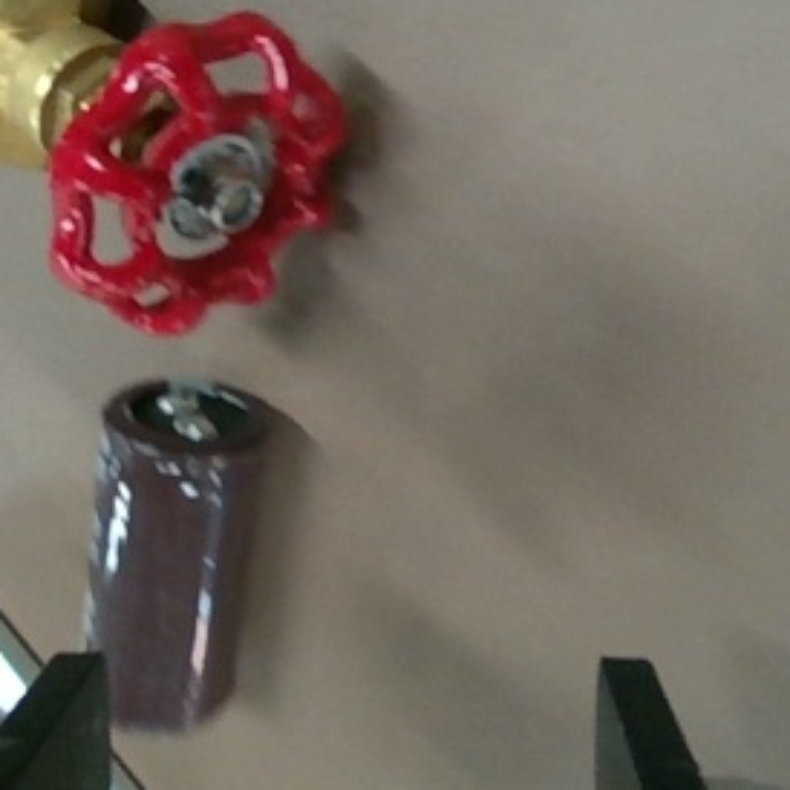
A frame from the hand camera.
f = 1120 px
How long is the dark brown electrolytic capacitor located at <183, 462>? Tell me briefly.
6.6 centimeters or so.
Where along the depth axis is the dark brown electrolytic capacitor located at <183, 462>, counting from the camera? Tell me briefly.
Roughly 19.2 centimeters.
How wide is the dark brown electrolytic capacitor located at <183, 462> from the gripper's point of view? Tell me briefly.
Probably around 2.7 centimeters.
